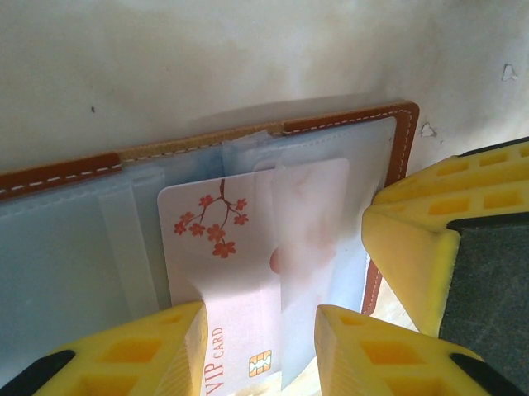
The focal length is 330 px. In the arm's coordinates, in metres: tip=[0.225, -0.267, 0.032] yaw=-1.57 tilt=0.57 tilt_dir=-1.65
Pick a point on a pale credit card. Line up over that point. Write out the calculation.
Pale credit card: at (223, 272)
Where the gripper would land: (238, 290)
Gap right in the picture ~ -0.005 m
Gap up in the picture ~ 0.010 m
Picture right, in the arm's axes = (cos(yaw), sin(yaw)) = (cos(-1.57), sin(-1.57)) = (0.001, -1.000)
Picture up, in the arm's axes = (-sin(yaw), cos(yaw)) = (1.000, 0.001)
Move = gap right * picture right + gap up * picture up = -0.005 * (0.001, -1.000) + 0.010 * (1.000, 0.001) = (0.010, 0.005) m
New position = tip + move = (0.225, -0.267) + (0.010, 0.005) = (0.235, -0.262) m
Distance to move = sqrt(0.010**2 + 0.005**2) = 0.011 m
Lined up before moving (within 0.02 m)? 0.011 < 0.02, so yes
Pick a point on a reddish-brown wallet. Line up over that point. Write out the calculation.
Reddish-brown wallet: at (347, 125)
Where the gripper would land: (238, 290)
Gap right in the picture ~ 0.040 m
Gap up in the picture ~ 0.048 m
Picture right, in the arm's axes = (cos(yaw), sin(yaw)) = (cos(-1.57), sin(-1.57)) = (0.001, -1.000)
Picture up, in the arm's axes = (-sin(yaw), cos(yaw)) = (1.000, 0.001)
Move = gap right * picture right + gap up * picture up = 0.040 * (0.001, -1.000) + 0.048 * (1.000, 0.001) = (0.048, -0.040) m
New position = tip + move = (0.225, -0.267) + (0.048, -0.040) = (0.273, -0.307) m
Distance to move = sqrt(0.048**2 + (-0.040)**2) = 0.062 m
Lined up before moving (within 0.02 m)? 0.062 >= 0.02, so no
